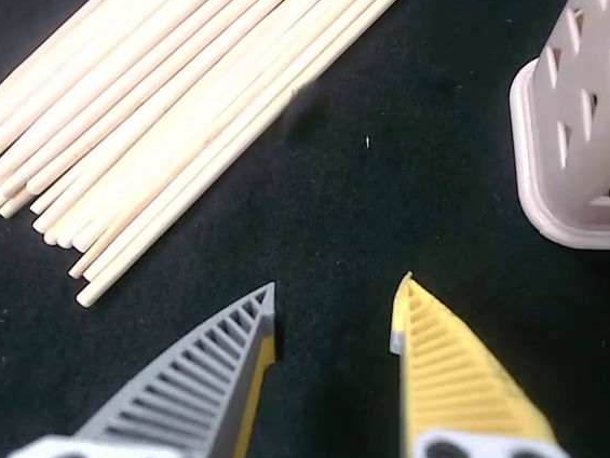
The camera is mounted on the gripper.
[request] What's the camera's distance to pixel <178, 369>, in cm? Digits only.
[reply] 10.3
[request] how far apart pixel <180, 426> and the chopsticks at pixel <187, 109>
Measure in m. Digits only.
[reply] 0.129
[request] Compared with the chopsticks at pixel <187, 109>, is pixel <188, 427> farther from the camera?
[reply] no
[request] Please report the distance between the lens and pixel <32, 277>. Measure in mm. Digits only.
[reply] 172
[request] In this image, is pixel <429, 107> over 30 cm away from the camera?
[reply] no
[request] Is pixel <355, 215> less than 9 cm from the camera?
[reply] no
